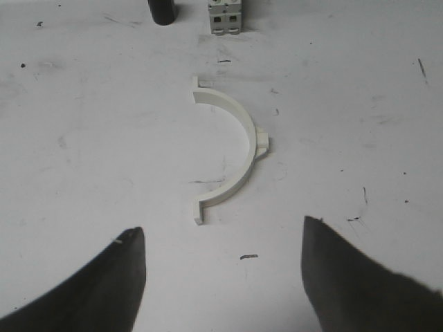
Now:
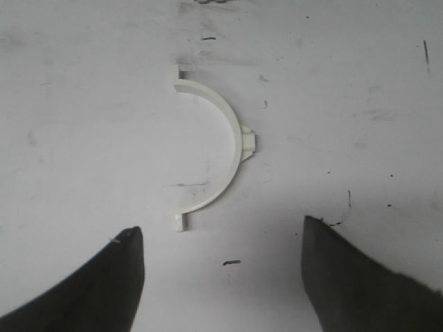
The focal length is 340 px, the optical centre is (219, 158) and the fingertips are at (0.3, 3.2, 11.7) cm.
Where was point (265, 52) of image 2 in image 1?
[275, 70]
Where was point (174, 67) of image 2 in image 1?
[194, 78]
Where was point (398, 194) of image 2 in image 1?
[413, 191]
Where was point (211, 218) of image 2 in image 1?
[227, 213]
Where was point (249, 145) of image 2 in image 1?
[263, 142]
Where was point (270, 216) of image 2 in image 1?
[286, 211]
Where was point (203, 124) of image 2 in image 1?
[220, 129]
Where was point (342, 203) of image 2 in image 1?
[358, 199]
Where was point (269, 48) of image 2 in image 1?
[278, 67]
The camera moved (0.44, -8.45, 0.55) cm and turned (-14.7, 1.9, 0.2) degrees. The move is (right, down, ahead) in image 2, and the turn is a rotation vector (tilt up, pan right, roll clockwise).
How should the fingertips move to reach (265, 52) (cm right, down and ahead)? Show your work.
Match in image 1: (275, 70)
Lens distortion: small
Without the rotation = (275, 70) rotated by (14.7, -1.9, -0.2) degrees = (268, -32)
Disparity in y = -32 - 52 = -84 px
Pixels from centre = -32 - 158 = -190 px
Depth = (focal length × move down - pixels from centre × move ahead) / disparity = (340 × (-8.45) - (-190) × 0.55) / (-84) = (-2873 - (-104.5)) / (-84) = -2768.5 / (-84) = 33.0 cm
Right of the camera = (x - centre x) × depth / focal length = (265 - 219) × 33.0 / 340 = 4.5 cm
Down from the camera = (y - centre y) × depth / focal length = (52 - 158) × 33.0 / 340 = -10.3 cm
Offset = (right, down, depth) - fingertips = (4.5, -10.3, 33.0) - (0.3, 3.2, 11.7) = (4.2, -13.5, 21.3) cm
Between the fingers? no
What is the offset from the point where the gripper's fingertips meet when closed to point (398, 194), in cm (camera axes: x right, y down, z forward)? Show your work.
Match in image 1: (413, 191)
Lens distortion: small
Without the rotation = (413, 191) rotated by (14.7, -1.9, -0.2) degrees = (400, 103)
Disparity in y = 103 - 194 = -91 px
Pixels from centre = 103 - 158 = -55 px
Depth = (focal length × move down - pixels from centre × move ahead) / disparity = (340 × (-8.45) - (-55) × 0.55) / (-91) = (-2873 - (-30.25)) / (-91) = -2842.75 / (-91) = 31.2 cm
Right of the camera ≈ 16.2 cm
Down from the camera ≈ 3.3 cm
Offset = (right, down, depth) - fingertips = (16.2, 3.3, 31.2) - (0.3, 3.2, 11.7) = (15.9, 0.1, 19.5) cm
Between the fingers? no
